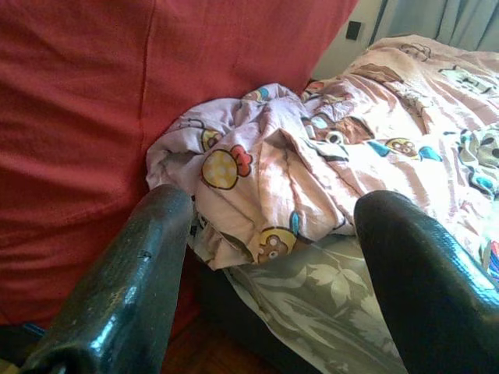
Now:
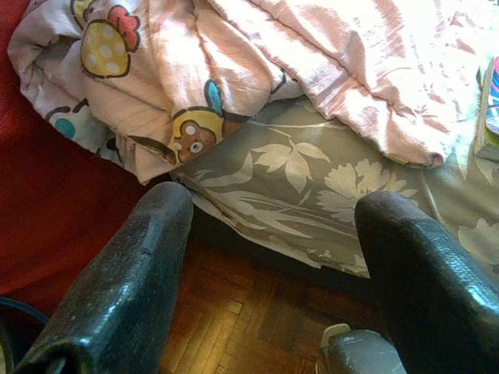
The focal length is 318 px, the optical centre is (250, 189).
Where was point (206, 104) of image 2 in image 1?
[288, 227]
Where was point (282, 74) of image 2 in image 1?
[343, 218]
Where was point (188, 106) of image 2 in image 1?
[276, 225]
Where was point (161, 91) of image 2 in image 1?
[257, 209]
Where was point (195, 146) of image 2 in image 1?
[272, 254]
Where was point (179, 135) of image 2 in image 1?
[265, 243]
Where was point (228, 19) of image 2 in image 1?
[313, 172]
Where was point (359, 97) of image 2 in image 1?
hidden
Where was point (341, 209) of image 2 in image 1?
[369, 329]
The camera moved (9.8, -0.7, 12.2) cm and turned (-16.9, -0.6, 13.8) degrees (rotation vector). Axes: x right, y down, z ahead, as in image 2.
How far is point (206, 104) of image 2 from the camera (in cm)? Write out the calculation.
Same point in image 1: (288, 227)
Lens distortion: small
With the camera's turn undone = (288, 227) rotated by (16.9, 0.6, -13.8) degrees = (289, 123)
Shift in x = 289 - 206 = 83 px
Pixels from centre = 289 - 250 = 39 px
Depth = (focal length · move right - pixels from centre · move ahead) / shift = (318 · 9.8 - 39 · 12.2) / 83 = (3116.4 - 475.8) / 83 = 2640.6 / 83 = 31.8 cm
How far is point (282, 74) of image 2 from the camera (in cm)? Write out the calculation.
Same point in image 1: (343, 218)
Lens distortion: small
With the camera's turn undone = (343, 218) rotated by (16.9, 0.6, -13.8) degrees = (342, 100)
Shift in x = 342 - 282 = 60 px
Pixels from centre = 342 - 250 = 92 px
Depth = (focal length · move right - pixels from centre · move ahead) / shift = (318 · 9.8 - 92 · 12.2) / 60 = (3116.4 - 1122.4) / 60 = 1994 / 60 = 33.2 cm
